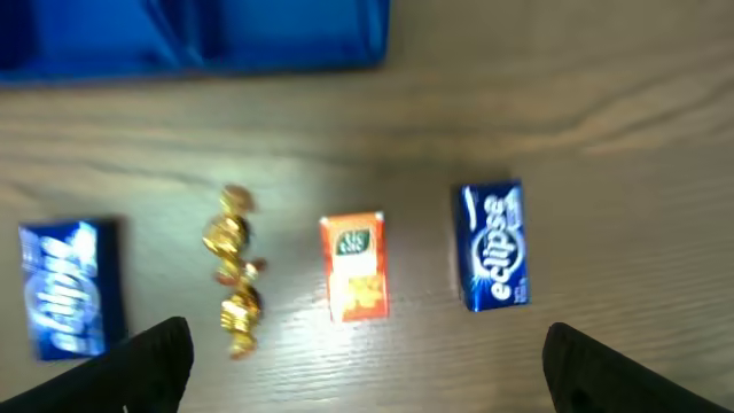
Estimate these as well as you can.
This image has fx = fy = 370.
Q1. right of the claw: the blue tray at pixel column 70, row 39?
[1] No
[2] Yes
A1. 1

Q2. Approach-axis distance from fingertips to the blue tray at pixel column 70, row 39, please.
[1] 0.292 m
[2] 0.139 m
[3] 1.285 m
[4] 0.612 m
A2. 2

